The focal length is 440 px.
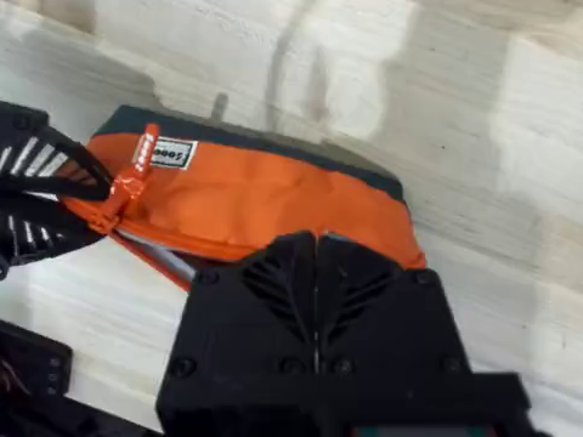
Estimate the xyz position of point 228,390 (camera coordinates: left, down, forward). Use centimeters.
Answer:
(1.6, 4.5, 11.8)

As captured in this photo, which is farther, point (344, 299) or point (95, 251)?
point (95, 251)

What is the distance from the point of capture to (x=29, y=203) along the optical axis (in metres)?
0.239

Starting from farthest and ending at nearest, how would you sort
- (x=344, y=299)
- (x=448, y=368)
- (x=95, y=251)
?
1. (x=95, y=251)
2. (x=344, y=299)
3. (x=448, y=368)

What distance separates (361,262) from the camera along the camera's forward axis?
17.6 centimetres

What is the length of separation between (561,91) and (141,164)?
0.809 feet

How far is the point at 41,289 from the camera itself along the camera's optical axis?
1.344 ft

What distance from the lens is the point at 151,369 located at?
426 millimetres

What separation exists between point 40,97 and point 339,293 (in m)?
0.282

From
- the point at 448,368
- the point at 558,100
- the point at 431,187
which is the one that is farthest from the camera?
the point at 431,187

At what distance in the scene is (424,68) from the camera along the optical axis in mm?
267

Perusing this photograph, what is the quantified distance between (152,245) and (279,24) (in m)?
0.154

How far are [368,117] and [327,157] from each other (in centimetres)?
3.9

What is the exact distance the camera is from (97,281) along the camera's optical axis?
0.392m

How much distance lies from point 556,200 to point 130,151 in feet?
0.896

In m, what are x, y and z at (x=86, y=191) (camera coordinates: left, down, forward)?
(0.111, -0.015, 0.246)

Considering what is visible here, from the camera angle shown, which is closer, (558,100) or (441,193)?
(558,100)

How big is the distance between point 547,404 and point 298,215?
0.927 ft

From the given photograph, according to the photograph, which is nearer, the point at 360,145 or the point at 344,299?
the point at 344,299

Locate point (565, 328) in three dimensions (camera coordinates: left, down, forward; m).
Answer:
(-0.204, 0.082, 0.322)

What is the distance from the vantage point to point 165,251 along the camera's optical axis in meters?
0.250

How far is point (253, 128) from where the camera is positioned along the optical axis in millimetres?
306

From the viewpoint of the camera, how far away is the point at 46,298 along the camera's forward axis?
0.413 m
